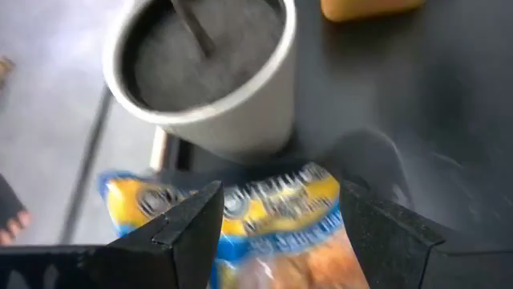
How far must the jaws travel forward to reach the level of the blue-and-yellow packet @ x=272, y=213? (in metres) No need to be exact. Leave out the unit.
0.05

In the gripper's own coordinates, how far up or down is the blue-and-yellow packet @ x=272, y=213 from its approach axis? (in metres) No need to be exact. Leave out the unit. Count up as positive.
-0.04

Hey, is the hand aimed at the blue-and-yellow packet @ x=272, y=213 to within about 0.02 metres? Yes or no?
no

